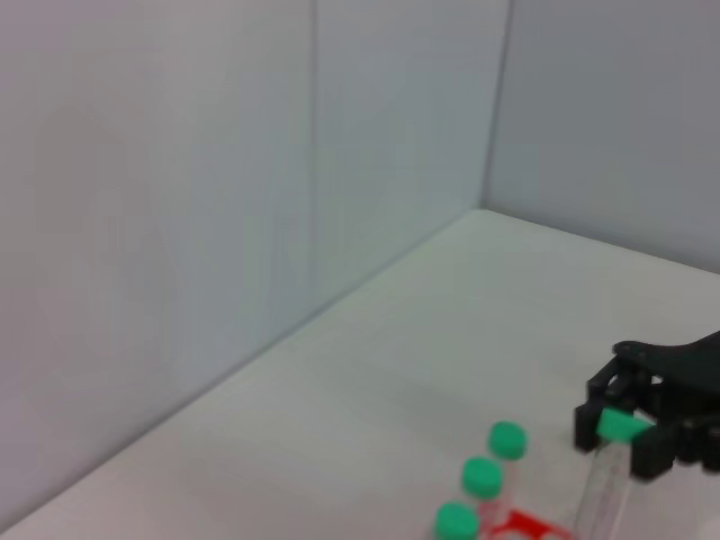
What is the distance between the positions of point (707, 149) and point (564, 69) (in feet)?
0.593

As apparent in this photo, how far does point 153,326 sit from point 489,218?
0.529m

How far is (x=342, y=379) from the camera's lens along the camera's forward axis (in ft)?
1.935

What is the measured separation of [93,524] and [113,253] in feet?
0.577

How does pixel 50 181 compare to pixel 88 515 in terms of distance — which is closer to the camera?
pixel 50 181

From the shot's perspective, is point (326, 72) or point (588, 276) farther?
point (588, 276)

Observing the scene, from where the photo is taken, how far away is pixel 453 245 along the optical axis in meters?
0.828

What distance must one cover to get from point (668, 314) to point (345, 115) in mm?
397

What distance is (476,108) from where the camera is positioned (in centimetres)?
82.3

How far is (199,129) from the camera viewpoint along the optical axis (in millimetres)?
466

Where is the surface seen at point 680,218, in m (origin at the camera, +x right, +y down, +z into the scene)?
(0.382, -0.063, 0.807)

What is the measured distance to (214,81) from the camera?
18.20 inches

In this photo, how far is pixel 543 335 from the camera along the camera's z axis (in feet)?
2.187

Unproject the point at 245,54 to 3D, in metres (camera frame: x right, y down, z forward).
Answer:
(-0.074, -0.152, 0.478)

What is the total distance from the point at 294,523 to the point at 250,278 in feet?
0.668

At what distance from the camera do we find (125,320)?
18.55 inches

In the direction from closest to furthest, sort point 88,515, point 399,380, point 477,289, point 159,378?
point 88,515, point 159,378, point 399,380, point 477,289

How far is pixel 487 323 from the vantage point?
0.681 m

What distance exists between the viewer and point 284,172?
558 mm

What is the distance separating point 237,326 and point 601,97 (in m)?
0.505

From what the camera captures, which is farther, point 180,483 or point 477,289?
point 477,289

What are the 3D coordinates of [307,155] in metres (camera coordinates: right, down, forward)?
(-0.038, -0.099, 0.577)

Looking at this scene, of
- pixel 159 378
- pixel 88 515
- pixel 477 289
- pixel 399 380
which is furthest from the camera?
pixel 477 289
